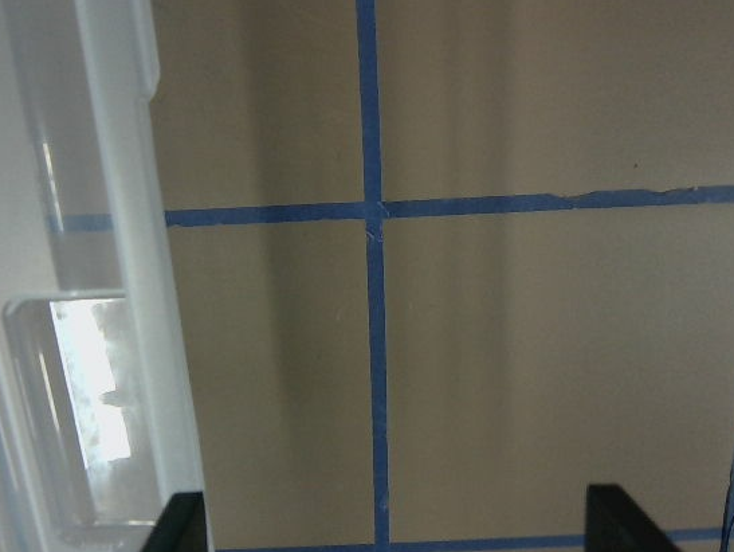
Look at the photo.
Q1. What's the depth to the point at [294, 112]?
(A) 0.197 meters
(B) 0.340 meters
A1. (B)

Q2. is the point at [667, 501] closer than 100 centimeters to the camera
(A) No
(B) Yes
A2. (B)

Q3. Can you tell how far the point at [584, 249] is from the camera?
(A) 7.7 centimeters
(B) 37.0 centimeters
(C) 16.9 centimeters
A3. (B)

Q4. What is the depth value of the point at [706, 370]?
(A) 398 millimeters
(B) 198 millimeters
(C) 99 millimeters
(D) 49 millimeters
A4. (A)

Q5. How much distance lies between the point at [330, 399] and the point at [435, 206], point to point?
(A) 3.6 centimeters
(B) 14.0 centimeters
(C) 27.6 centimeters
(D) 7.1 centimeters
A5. (B)

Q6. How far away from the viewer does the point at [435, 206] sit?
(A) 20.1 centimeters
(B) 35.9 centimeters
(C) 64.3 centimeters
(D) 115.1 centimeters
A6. (B)

